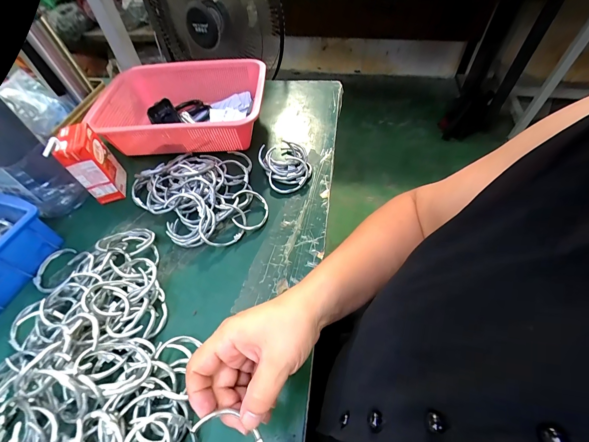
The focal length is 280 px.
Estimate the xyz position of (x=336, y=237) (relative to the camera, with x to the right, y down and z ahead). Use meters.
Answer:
(0.193, 0.074, 1.290)

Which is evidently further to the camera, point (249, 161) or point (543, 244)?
point (249, 161)

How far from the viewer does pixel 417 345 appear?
182 mm

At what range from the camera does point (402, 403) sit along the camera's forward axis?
17.0 centimetres

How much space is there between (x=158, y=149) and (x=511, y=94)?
6.363 feet

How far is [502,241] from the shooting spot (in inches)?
6.95

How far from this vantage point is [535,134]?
9.06 inches

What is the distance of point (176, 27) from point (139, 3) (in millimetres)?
911

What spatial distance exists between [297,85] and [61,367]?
0.627 meters

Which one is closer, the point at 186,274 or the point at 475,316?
the point at 475,316

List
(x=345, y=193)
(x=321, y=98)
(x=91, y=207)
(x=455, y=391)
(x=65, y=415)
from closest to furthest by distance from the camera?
(x=455, y=391) < (x=65, y=415) < (x=91, y=207) < (x=321, y=98) < (x=345, y=193)

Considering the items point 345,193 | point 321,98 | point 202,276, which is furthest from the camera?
point 345,193

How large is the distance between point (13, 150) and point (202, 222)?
291mm

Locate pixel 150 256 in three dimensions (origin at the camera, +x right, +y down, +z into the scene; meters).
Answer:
(-0.206, 0.051, 0.405)

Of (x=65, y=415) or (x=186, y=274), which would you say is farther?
(x=186, y=274)

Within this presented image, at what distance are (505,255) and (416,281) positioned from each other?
0.063m

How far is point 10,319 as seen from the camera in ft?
1.187

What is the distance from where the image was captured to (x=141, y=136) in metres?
0.480

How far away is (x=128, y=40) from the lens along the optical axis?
1.801 ft

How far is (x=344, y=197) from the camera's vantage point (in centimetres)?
138.8

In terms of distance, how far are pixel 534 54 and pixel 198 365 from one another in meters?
2.094

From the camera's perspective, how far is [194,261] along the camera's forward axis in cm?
39.6

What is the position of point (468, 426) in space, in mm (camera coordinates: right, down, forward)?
(86, 102, 140)
